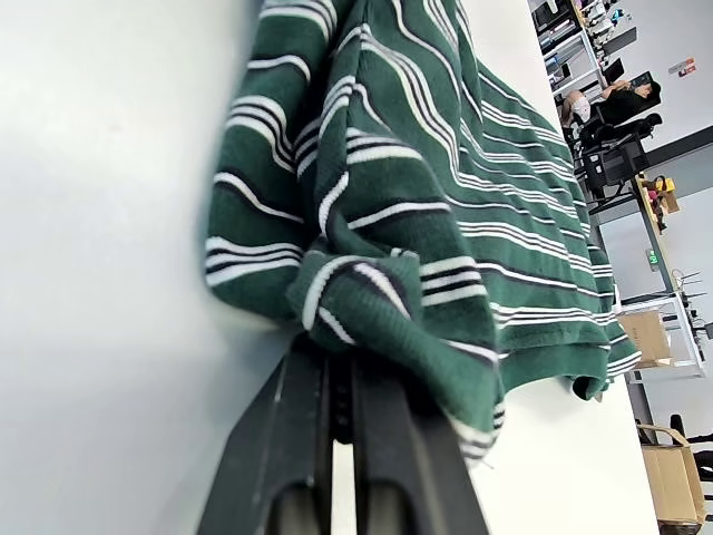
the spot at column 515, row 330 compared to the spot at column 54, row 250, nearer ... spot at column 54, row 250
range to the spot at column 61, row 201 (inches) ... 2.7
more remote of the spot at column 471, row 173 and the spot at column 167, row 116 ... spot at column 471, row 173
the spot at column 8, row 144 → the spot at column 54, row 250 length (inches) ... 0.9
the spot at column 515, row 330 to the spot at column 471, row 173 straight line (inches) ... 3.1
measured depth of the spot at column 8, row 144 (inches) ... 2.5
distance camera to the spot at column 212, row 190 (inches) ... 3.2
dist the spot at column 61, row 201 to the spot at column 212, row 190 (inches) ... 1.1
